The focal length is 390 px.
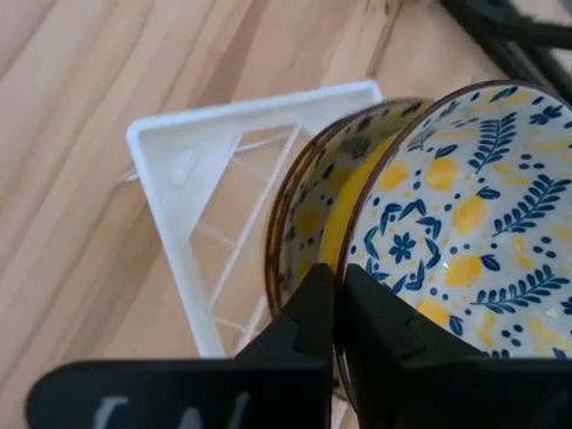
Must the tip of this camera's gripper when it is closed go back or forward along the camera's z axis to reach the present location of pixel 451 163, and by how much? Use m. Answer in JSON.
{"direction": "forward", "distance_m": 0.043}

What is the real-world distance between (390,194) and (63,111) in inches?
9.69

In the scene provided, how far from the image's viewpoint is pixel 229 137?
18.6cm

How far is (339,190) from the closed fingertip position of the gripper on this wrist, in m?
0.033

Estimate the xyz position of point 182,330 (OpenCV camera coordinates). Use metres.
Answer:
(-0.083, 0.094, 0.316)

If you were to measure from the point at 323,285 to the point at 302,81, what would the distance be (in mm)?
314

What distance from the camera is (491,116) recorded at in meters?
0.135

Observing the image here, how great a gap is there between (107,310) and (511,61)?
55.5 cm

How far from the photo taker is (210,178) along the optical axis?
18.2 cm

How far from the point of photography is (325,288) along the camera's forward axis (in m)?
0.087

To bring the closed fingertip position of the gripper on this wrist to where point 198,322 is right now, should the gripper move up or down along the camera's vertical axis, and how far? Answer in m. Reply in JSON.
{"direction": "down", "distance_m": 0.028}

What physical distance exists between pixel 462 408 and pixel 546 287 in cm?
14.4

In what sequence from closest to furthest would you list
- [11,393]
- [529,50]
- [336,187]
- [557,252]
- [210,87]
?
[336,187] → [557,252] → [11,393] → [210,87] → [529,50]

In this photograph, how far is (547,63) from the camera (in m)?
0.530

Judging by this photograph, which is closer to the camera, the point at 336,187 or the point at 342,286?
the point at 342,286

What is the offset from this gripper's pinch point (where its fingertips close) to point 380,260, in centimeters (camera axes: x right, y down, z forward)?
(2.3, -0.2, 4.6)

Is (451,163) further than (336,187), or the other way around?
(451,163)

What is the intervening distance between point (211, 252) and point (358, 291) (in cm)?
25.5

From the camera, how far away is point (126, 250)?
297 millimetres

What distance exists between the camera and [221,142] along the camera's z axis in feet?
0.604

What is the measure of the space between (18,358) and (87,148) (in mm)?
151

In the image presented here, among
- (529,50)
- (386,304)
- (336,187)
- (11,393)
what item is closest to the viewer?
(386,304)

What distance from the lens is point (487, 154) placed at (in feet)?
0.490

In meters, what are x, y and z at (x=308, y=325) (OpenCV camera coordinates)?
(0.004, 0.020, 0.069)

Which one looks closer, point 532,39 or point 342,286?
point 342,286

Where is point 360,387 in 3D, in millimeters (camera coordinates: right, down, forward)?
(16, 37, 81)

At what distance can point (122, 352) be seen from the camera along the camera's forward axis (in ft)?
0.967
